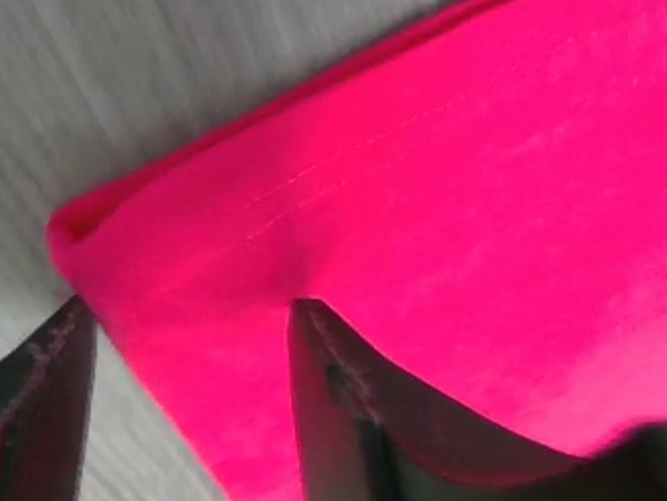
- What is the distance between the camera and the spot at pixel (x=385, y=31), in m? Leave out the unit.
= 0.135
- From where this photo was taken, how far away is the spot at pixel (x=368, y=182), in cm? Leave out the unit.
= 14.9
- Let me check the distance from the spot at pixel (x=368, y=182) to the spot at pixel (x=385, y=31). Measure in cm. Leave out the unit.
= 2.8
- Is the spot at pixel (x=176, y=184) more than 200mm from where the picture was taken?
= No
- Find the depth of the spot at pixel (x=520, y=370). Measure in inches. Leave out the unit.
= 7.8
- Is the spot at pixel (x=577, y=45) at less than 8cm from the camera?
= No
